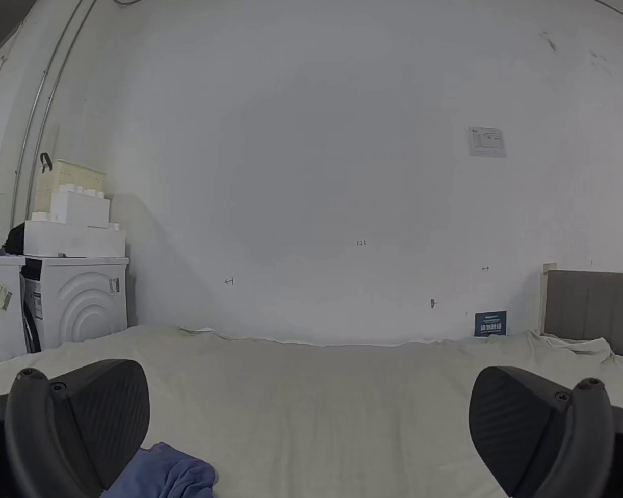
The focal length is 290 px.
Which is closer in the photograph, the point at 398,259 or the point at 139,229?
the point at 398,259

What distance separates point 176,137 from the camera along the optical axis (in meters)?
1.48

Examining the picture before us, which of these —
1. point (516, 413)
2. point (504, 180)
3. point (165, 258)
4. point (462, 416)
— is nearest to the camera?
point (516, 413)

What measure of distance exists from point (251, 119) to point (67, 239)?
1.10 metres

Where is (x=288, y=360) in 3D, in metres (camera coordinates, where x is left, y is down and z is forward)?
(0.085, 0.408, 1.011)

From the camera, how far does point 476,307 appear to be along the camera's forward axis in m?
1.22

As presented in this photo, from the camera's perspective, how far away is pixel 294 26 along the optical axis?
138.8cm

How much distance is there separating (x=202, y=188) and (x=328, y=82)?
2.863 feet

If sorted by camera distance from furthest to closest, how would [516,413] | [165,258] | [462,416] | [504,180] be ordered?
[165,258] → [504,180] → [462,416] → [516,413]

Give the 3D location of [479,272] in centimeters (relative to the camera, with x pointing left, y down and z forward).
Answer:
(-79.8, 12.1, 122.7)

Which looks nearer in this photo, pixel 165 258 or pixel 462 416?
pixel 462 416

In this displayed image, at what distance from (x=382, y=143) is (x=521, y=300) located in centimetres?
105.6

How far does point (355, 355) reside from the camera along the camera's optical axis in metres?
1.07

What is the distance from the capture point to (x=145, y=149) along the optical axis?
151.2 centimetres

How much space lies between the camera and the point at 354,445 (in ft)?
1.63

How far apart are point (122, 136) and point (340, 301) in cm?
171.2

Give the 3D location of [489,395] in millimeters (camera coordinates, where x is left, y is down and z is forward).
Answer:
(-57, 48, 74)

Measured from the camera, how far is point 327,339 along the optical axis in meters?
1.32

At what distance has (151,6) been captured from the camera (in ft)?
5.20

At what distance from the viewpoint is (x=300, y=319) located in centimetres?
133.7

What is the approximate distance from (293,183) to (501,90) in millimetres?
1289

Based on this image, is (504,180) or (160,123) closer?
(504,180)

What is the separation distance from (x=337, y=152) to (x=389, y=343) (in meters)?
0.94
